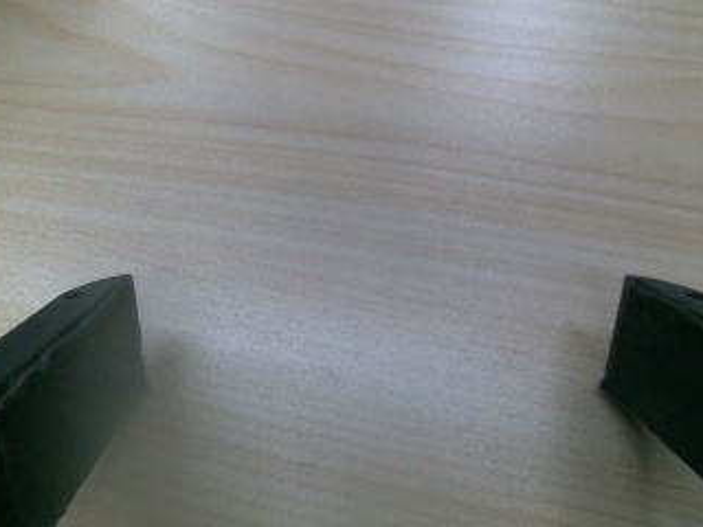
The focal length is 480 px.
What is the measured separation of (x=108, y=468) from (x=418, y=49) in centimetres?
13.2

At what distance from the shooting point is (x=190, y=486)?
87 mm

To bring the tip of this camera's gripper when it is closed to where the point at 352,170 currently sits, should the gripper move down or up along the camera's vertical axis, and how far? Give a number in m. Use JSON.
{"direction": "up", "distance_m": 0.030}

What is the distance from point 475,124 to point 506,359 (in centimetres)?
6.4

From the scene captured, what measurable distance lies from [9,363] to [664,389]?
0.293ft

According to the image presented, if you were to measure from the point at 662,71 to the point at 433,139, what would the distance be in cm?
7.3

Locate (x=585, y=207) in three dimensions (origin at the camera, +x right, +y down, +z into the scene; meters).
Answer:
(0.057, -0.014, 0.118)

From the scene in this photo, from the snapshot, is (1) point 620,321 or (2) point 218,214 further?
(2) point 218,214

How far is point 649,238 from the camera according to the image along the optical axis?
0.378 feet

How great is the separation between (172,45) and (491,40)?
9.4 centimetres

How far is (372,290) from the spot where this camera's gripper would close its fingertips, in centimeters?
0.6

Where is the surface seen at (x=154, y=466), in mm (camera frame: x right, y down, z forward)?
(-37, 38, 88)

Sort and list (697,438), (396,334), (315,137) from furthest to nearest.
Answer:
(315,137), (396,334), (697,438)

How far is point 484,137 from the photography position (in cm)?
12.7

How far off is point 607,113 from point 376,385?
9.9cm

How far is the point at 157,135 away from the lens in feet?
0.40

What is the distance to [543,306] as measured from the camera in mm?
107

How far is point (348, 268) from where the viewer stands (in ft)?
0.36

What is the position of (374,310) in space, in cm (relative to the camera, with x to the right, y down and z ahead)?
(0.5, 1.0, 10.4)

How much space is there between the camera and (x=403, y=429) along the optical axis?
94 mm

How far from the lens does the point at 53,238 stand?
108mm

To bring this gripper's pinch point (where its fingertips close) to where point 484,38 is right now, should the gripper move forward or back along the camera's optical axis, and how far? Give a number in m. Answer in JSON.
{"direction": "forward", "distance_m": 0.031}

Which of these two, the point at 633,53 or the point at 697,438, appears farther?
the point at 633,53

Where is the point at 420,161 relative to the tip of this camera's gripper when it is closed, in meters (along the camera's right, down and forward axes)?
(0.014, -0.032, 0.010)

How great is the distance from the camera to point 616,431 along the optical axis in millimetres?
96

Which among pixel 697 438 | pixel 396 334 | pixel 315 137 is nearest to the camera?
pixel 697 438

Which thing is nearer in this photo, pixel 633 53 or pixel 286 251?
pixel 286 251
